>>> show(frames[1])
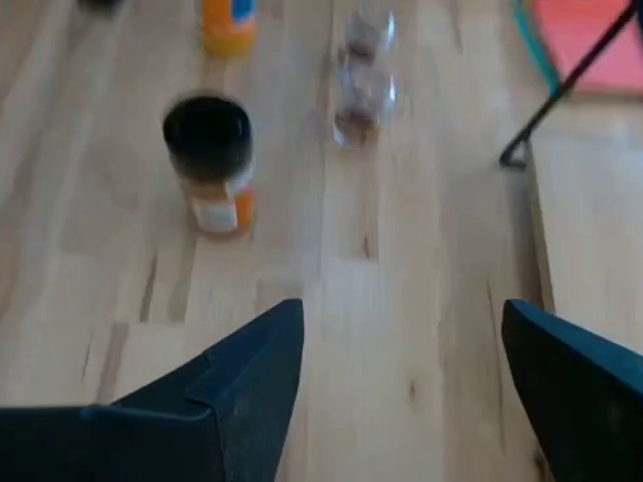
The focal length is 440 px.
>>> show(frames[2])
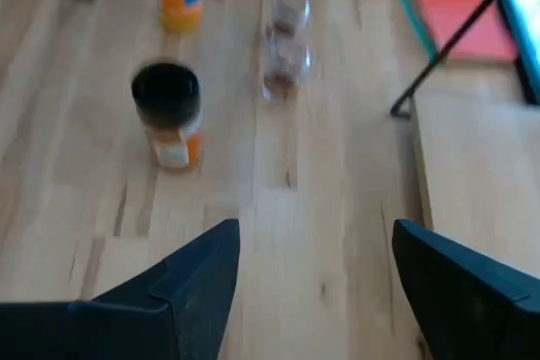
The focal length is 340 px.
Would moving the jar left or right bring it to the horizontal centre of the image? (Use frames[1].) right
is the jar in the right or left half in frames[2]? left
